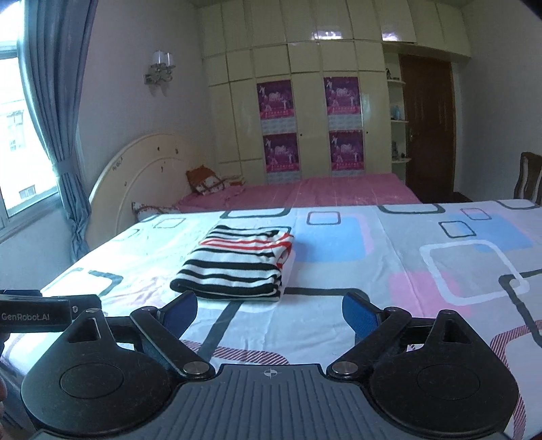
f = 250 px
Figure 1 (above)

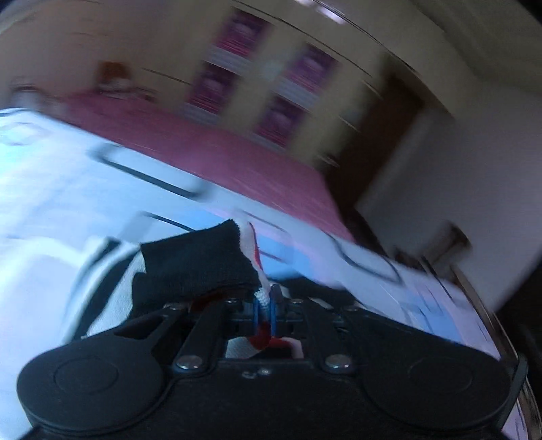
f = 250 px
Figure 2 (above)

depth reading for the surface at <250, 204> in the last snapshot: 0.5 m
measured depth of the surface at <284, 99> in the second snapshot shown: 2.2 m
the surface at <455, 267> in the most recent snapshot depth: 1.8 m
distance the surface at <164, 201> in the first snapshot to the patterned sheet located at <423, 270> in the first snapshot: 1.8 m
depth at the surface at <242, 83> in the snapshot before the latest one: 2.5 m
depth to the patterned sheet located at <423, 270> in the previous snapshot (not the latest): 0.4 m
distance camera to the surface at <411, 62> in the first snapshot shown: 2.4 m
